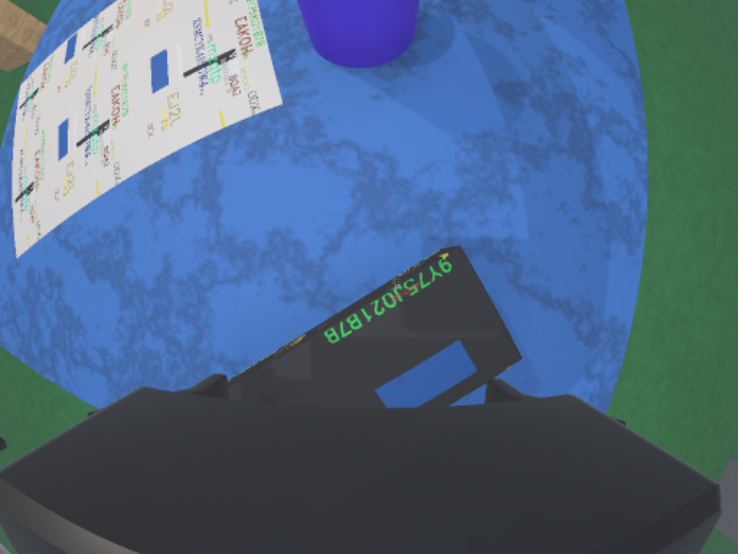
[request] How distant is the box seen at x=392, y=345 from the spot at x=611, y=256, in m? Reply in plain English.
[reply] distance from the spot at x=611, y=256 to the box seen at x=392, y=345 is roughly 0.157 m
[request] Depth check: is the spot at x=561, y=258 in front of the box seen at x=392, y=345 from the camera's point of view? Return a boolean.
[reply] False
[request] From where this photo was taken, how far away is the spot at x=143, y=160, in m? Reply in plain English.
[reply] The spot at x=143, y=160 is at a depth of 0.182 m.
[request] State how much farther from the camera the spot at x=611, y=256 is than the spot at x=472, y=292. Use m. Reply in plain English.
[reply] How much farther the spot at x=611, y=256 is than the spot at x=472, y=292 from the camera: 0.042 m.
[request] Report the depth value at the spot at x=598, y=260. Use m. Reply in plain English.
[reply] The spot at x=598, y=260 is at a depth of 0.176 m.
